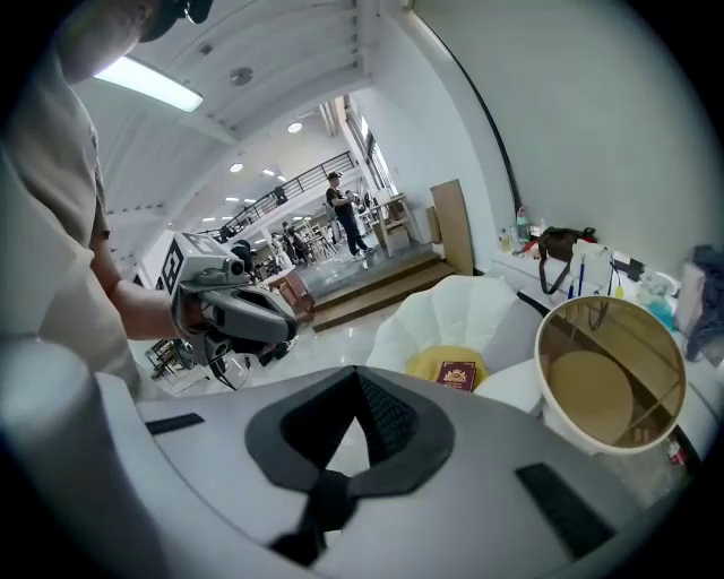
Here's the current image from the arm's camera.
Q: Is the point at 223,321 further away from the camera than the point at 444,224?
1. No
2. Yes
A: 1
Q: What's the depth to the point at 442,300?
1. 23.1 inches
2. 8.5 inches
3. 38.0 inches
4. 14.0 inches
A: 3
Q: is the point at 437,208 more distant from the lens than the point at 506,212
1. No
2. Yes
A: 2
Q: Judging from the image, how far is the point at 437,208 from the point at 442,300?
1. 59.8 inches
2. 33.5 inches
3. 191.4 inches
4. 107.0 inches
A: 1
Q: Please estimate how far the point at 199,301 lies from the point at 444,224.
1. 889.5 inches
2. 415.3 inches
3. 90.5 inches
4. 193.9 inches
A: 3
Q: Tell me the distance between the point at 223,321 and the point at 506,212.
1. 43.6 inches
2. 66.5 inches
A: 2
Q: Estimate depth: the point at 199,301.
1. 33.7 inches
2. 18.9 inches
3. 5.9 inches
4. 10.6 inches
A: 3
Q: Quick one: depth of the point at 449,262?
1. 137.1 inches
2. 30.6 inches
3. 50.5 inches
4. 83.2 inches
A: 4
